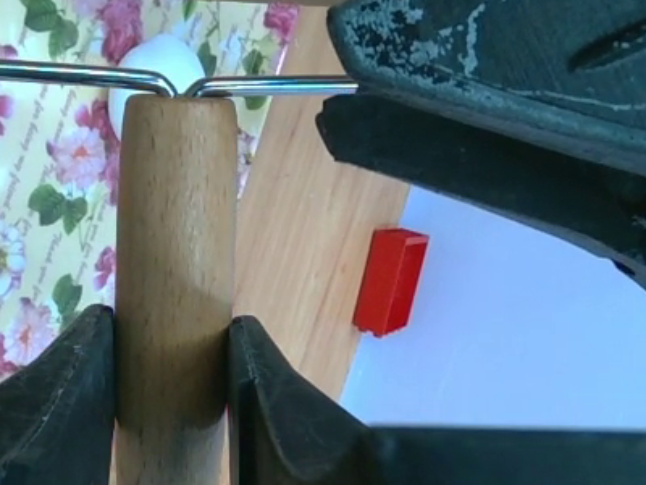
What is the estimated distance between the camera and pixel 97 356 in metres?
0.112

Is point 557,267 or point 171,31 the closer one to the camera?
point 171,31

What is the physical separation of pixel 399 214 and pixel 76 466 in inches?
25.80

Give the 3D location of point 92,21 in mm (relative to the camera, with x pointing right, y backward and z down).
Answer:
(-106, -304, -102)

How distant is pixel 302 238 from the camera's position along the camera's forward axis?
21.94 inches

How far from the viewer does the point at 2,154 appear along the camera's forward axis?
27.8 cm

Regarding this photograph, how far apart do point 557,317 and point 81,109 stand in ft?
1.693

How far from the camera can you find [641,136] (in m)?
0.104

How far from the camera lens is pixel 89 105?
314mm

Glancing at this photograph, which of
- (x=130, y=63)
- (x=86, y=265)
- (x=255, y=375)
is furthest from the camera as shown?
(x=86, y=265)

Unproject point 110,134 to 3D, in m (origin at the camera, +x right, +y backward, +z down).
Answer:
(-0.106, -0.332, -0.054)

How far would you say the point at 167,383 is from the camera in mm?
127

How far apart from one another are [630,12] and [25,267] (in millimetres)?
273

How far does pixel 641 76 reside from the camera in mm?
105

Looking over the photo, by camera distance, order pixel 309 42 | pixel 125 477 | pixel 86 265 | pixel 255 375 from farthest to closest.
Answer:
pixel 309 42
pixel 86 265
pixel 125 477
pixel 255 375

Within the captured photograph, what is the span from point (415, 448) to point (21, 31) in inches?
11.34

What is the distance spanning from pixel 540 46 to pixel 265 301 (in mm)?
438

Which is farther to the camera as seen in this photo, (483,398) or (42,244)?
(483,398)

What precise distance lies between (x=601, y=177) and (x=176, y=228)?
10.1 centimetres

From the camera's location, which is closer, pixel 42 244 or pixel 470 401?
pixel 42 244

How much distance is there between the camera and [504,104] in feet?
0.347

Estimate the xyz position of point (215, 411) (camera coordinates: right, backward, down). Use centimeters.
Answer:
(-2.1, -13.4, 3.3)

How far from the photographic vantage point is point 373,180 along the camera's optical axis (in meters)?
0.647
